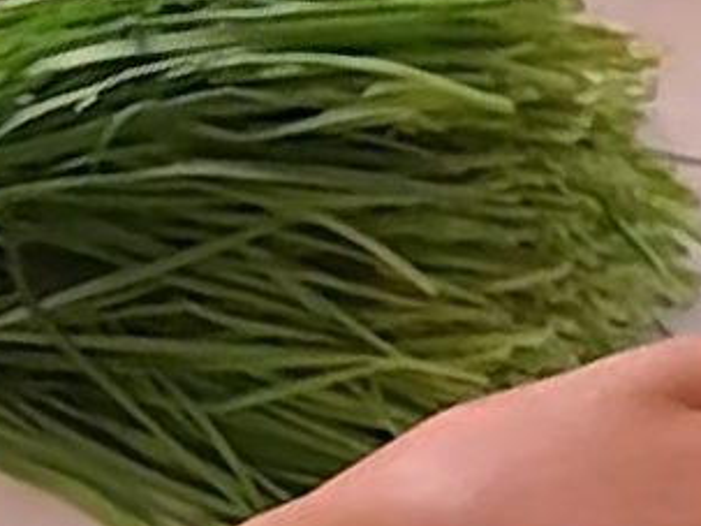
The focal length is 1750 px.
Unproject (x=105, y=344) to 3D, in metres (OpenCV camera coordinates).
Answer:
(-0.075, 0.025, 0.528)

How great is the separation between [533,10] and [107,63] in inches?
5.40

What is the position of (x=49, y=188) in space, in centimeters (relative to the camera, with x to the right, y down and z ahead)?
(-9.3, -2.3, 53.4)

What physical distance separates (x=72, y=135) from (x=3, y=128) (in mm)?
30

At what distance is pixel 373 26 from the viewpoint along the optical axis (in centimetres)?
48.9

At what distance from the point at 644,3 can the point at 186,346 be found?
30.7cm

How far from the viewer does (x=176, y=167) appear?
51.2 cm

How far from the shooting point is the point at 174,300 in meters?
0.520

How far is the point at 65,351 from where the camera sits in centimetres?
53.5

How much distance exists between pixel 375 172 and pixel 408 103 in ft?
0.081

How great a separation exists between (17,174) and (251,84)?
8.9cm

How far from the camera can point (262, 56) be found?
503mm

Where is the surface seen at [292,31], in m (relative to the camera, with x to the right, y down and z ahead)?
(-0.016, -0.066, 0.498)

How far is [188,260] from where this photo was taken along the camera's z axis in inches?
20.33

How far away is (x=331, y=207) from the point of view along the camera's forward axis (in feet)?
1.628

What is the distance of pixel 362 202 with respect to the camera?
492mm

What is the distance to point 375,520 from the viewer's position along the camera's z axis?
235mm
